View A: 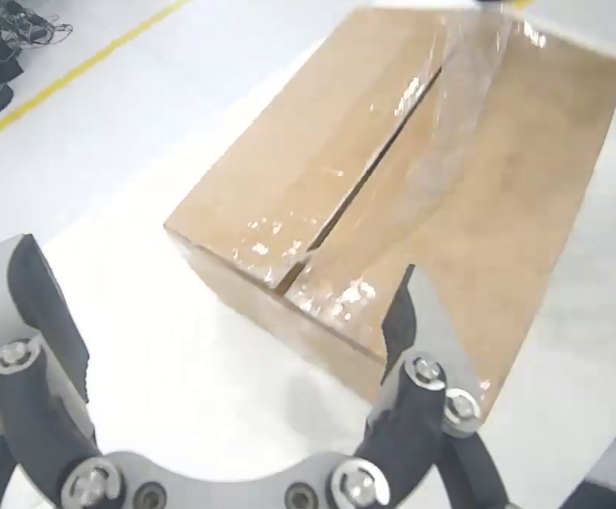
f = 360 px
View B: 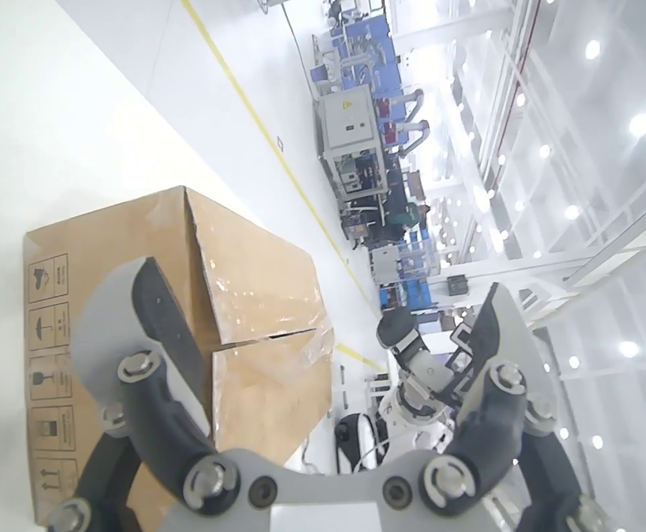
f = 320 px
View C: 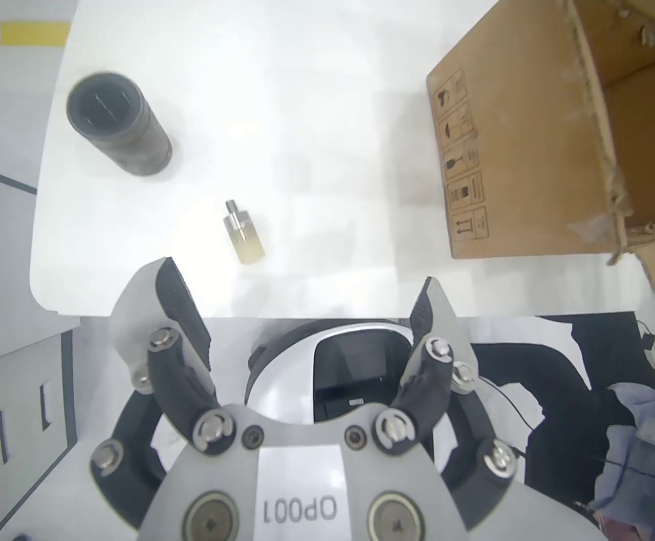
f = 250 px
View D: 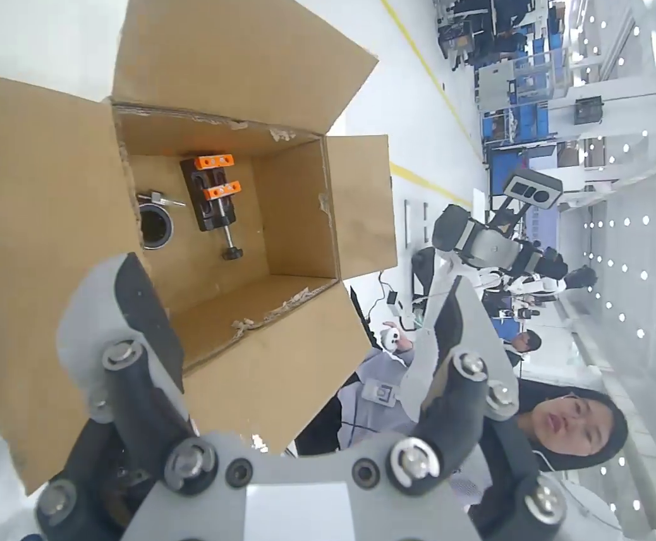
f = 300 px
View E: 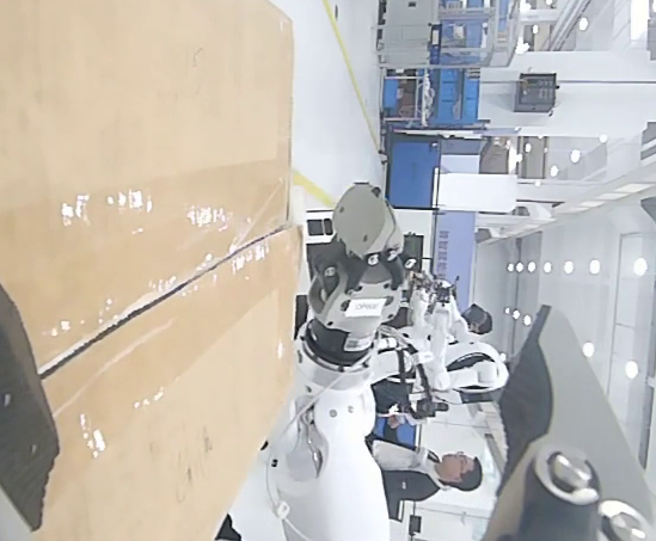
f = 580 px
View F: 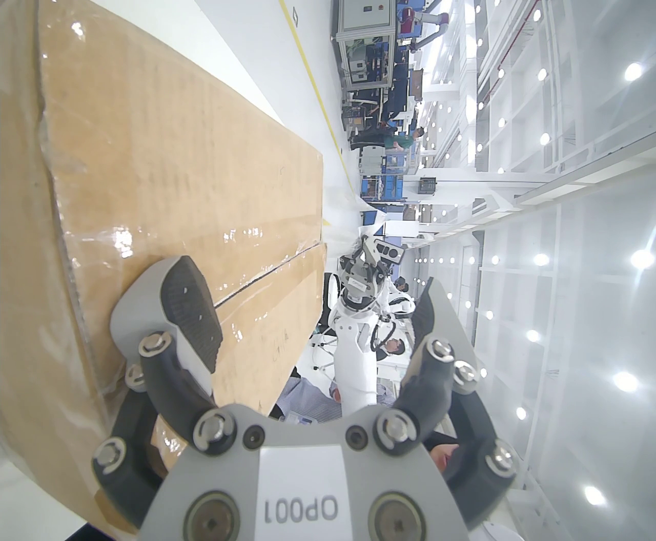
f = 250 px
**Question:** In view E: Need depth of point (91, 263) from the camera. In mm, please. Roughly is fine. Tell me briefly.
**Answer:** Close to 139 mm.

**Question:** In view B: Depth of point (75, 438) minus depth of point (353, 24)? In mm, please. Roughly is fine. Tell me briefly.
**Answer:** My estimate is -5228 mm.

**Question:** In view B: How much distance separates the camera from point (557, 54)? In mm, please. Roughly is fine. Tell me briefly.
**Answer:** Depth: 4578 mm.

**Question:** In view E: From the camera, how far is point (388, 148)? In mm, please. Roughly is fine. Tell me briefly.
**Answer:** 7667 mm, roughly.

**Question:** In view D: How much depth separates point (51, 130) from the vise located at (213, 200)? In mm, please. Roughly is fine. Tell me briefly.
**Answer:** 277 mm farther.

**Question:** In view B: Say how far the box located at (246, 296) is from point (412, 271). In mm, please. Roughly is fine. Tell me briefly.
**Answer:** Approximately 7070 mm.

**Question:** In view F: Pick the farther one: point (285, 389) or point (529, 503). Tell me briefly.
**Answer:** It's point (529, 503).

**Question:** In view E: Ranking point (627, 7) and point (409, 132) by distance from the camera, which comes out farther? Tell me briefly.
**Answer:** Point (409, 132), I'd say.

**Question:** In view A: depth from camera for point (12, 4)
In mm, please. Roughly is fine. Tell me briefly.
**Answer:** 2062 mm.

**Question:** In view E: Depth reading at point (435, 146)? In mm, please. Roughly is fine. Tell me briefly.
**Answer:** About 7499 mm.

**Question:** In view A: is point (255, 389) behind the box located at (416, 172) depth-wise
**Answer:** Yes.

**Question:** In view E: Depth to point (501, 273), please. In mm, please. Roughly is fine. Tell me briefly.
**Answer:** Its depth is about 7568 mm.

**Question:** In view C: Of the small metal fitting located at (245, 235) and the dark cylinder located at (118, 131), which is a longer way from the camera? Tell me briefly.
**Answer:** The small metal fitting is more distant.

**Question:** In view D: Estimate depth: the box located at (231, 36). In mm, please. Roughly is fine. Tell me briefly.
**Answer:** 223 mm or so.

